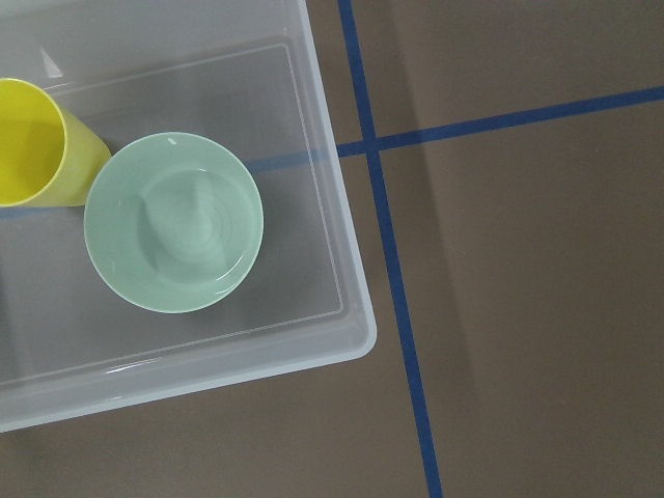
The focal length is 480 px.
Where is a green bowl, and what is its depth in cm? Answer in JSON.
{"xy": [172, 221], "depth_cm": 36.1}
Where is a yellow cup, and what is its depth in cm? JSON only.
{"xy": [30, 144], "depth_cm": 33.9}
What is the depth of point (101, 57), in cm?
35.8
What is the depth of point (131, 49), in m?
0.357
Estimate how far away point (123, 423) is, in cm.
35.8
